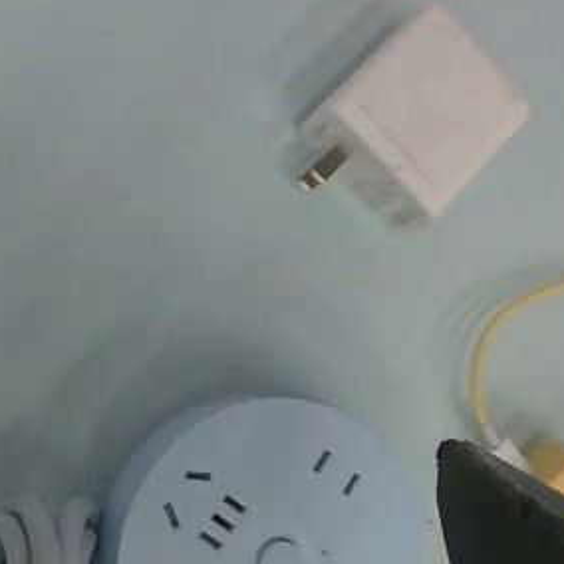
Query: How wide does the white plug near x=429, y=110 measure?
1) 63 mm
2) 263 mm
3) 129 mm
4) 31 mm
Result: 1) 63 mm
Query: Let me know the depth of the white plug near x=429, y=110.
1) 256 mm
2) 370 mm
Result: 1) 256 mm
